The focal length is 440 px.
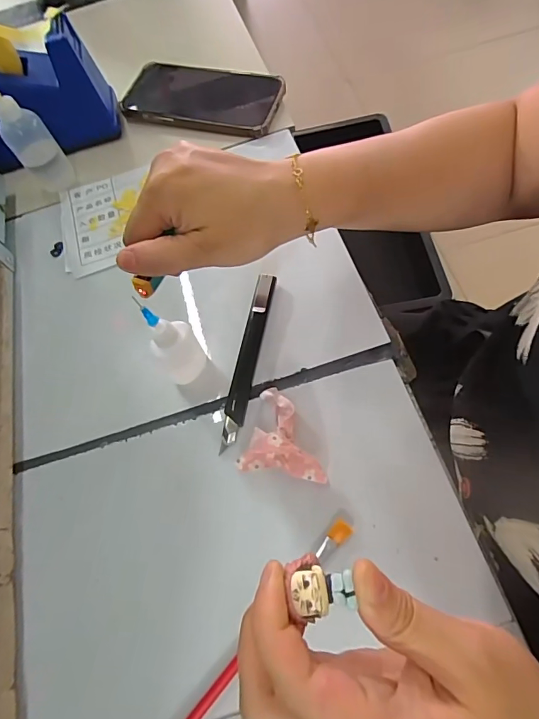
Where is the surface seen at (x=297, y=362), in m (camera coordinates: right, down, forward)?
(0.021, 0.002, 0.331)

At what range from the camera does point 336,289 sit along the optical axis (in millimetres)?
347

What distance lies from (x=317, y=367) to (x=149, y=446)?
5.31 inches

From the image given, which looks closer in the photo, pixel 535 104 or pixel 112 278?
pixel 535 104

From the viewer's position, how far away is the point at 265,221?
238mm

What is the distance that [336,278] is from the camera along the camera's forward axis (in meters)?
0.349

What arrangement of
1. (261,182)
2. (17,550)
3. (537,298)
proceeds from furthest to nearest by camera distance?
(17,550)
(537,298)
(261,182)

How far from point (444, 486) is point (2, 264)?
0.397 metres

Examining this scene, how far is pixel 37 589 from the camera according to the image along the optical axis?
0.287m

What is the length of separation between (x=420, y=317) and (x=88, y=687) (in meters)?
0.484

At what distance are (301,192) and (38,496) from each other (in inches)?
10.67

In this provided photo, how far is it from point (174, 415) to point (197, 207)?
0.161 meters

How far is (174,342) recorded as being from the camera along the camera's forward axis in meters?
0.287

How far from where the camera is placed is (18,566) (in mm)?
293

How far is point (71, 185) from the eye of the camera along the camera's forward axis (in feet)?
1.436

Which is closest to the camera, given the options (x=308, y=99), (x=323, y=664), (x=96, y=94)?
(x=323, y=664)

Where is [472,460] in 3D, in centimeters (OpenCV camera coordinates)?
(12.8, 6.3, 28.1)

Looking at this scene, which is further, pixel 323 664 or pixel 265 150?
pixel 265 150

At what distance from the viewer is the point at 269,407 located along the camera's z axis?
313mm

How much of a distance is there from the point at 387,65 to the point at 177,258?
193.1 centimetres

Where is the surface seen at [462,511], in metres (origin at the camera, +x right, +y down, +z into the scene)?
(0.123, 0.096, 0.286)

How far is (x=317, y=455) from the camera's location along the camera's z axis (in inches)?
12.00
